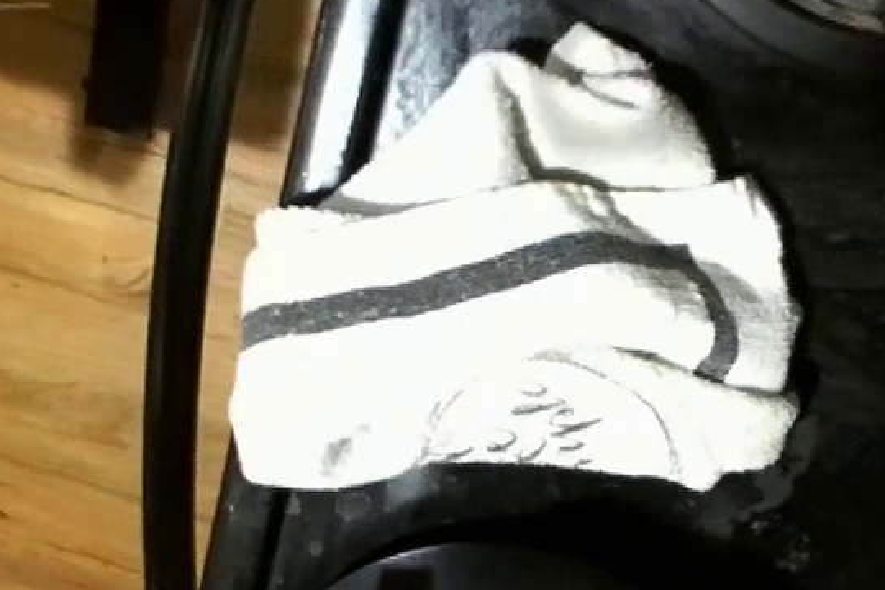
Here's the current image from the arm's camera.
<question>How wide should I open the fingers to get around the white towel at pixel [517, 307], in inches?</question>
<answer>The white towel at pixel [517, 307]: about 7.3 inches.</answer>
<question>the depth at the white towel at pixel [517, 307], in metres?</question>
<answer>The depth is 0.389 metres.</answer>
